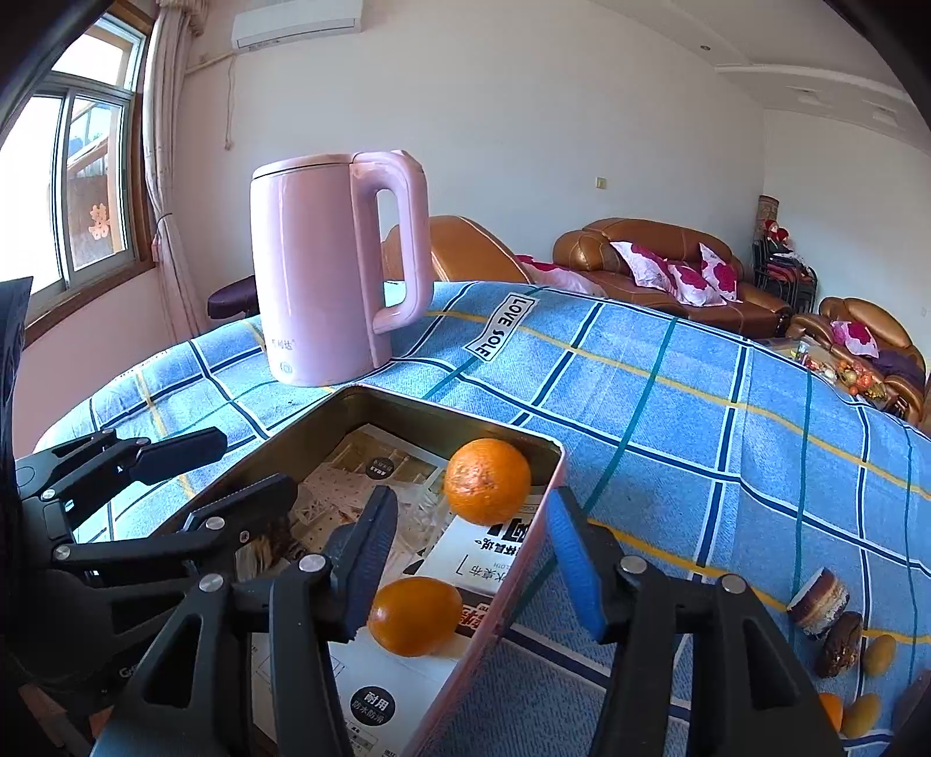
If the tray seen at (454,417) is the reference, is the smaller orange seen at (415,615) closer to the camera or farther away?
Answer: Closer
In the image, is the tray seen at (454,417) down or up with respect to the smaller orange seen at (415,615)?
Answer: Up
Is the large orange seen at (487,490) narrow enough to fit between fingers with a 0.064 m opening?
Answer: Yep
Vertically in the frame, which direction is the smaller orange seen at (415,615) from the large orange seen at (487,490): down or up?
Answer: Down
